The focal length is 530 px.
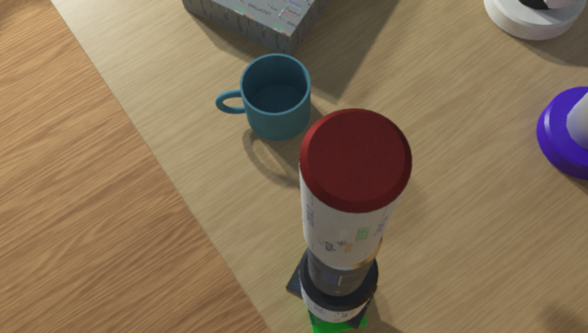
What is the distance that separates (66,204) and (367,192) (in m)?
1.421

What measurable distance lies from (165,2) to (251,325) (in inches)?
33.45

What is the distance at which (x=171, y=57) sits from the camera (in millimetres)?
782

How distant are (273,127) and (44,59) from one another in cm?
127.3

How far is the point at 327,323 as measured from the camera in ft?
2.003

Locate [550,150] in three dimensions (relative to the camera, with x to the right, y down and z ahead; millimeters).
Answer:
(332, -20, 684)

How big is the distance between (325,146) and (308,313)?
1.347 feet

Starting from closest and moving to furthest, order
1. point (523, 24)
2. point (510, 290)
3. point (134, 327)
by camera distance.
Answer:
point (510, 290)
point (523, 24)
point (134, 327)

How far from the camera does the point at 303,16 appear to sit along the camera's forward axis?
735 mm

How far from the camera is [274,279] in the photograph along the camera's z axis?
65.7cm

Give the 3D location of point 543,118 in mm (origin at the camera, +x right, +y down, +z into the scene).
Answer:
(327, -62, 697)

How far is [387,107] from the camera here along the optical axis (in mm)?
740

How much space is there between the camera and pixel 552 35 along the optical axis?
0.762 meters

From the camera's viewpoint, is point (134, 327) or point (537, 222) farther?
point (134, 327)

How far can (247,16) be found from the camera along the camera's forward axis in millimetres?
738

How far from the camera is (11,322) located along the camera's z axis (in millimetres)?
1372

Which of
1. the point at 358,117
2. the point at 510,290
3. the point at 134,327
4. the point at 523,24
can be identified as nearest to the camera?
the point at 358,117

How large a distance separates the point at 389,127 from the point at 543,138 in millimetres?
526

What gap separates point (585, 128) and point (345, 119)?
51.4 cm

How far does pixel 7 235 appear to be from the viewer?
1.459m

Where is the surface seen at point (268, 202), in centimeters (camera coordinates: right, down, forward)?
(-3.3, 4.8, 69.4)

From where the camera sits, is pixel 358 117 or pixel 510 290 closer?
pixel 358 117
